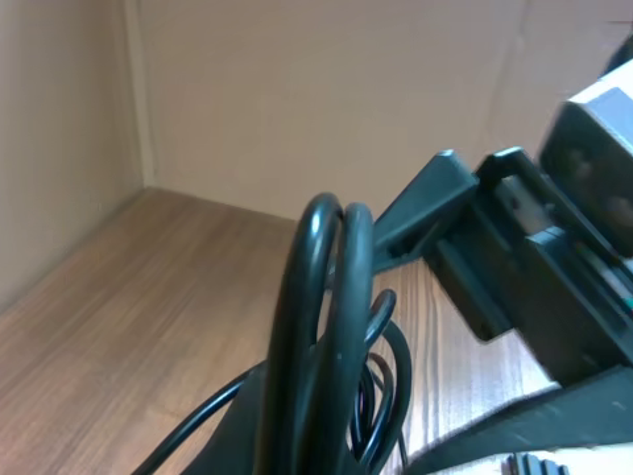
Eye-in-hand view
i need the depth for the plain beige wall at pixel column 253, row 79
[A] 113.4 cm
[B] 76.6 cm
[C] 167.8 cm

B

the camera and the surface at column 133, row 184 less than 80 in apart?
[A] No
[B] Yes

B

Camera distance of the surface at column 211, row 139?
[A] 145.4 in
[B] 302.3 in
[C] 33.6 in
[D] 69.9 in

C

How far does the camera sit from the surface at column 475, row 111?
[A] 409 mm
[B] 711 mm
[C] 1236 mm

B

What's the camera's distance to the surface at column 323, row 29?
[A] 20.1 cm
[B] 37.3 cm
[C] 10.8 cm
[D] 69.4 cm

D

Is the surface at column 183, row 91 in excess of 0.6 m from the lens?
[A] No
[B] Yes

B

